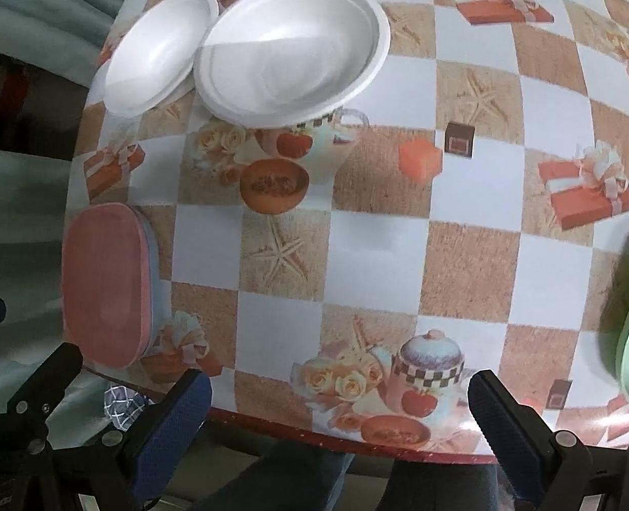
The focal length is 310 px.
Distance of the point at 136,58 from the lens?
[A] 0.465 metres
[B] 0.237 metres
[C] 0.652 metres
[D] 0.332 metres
B
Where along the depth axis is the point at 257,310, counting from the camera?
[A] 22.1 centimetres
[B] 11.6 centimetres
A
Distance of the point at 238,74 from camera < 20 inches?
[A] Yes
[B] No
A
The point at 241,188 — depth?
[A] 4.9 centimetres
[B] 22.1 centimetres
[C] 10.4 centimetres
B
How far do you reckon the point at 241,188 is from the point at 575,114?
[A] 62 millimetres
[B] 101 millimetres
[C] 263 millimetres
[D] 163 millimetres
C
